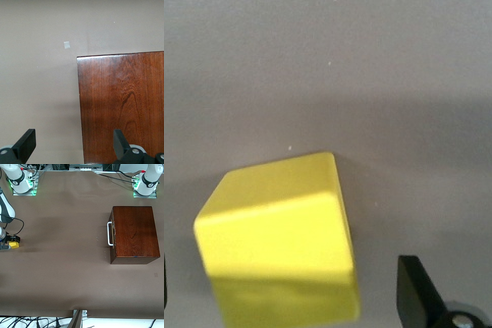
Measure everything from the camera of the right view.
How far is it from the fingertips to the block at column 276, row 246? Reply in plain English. approx 3.8 centimetres
